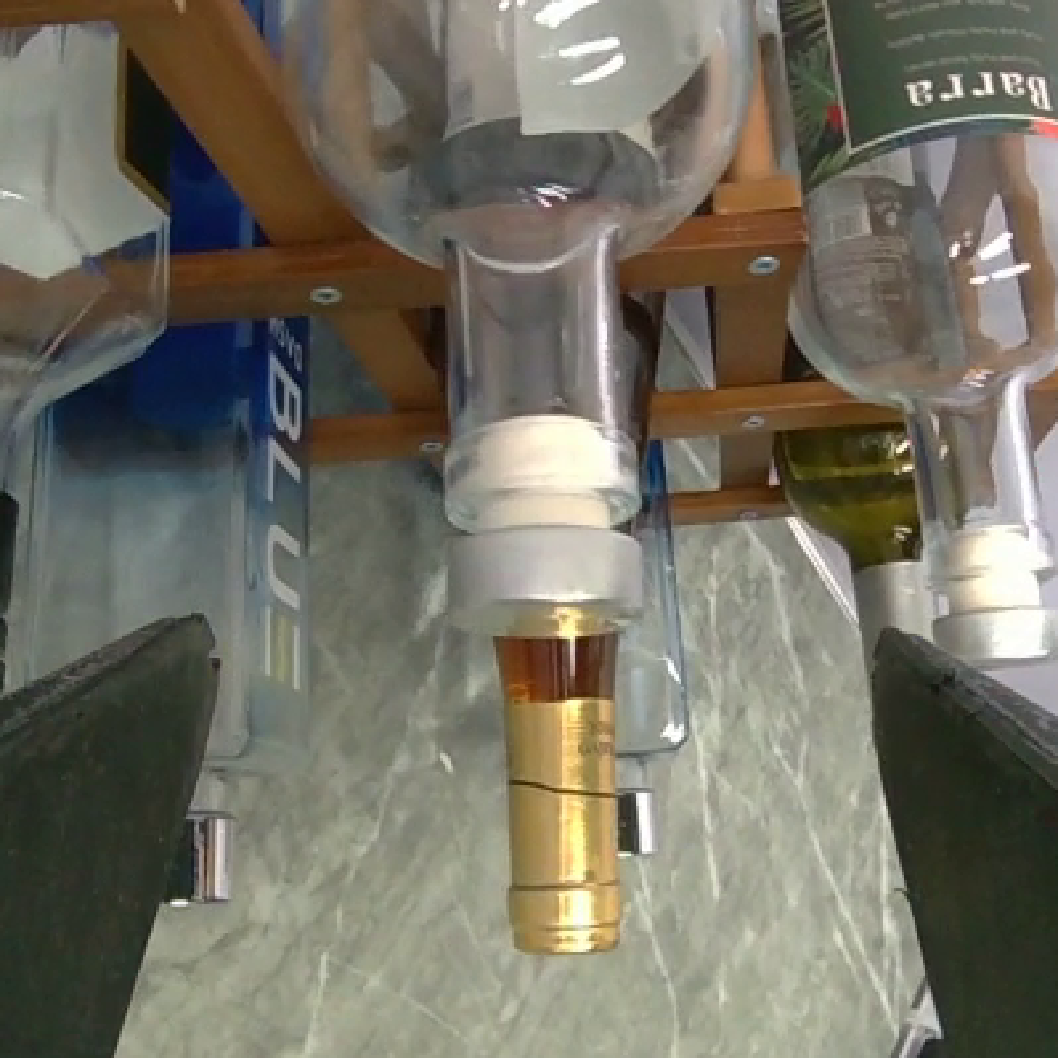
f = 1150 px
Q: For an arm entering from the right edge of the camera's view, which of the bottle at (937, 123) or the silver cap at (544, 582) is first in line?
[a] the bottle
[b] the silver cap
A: a
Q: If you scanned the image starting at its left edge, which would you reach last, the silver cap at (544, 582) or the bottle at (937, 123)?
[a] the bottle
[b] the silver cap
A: a
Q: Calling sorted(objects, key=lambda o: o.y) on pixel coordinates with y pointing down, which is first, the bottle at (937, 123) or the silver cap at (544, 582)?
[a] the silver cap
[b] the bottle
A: b
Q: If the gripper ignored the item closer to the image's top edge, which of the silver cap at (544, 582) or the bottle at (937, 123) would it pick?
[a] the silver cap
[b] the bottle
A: a
